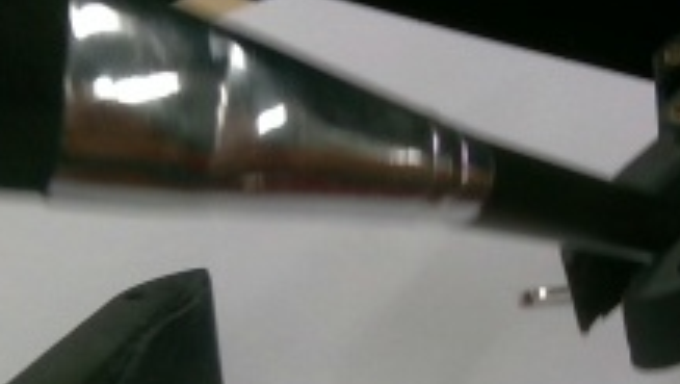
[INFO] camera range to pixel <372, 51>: 0.490 m
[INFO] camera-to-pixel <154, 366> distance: 0.076 m
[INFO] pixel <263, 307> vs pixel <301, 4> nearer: pixel <263, 307>
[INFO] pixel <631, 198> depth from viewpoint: 0.105 m
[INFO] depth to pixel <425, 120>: 0.075 m
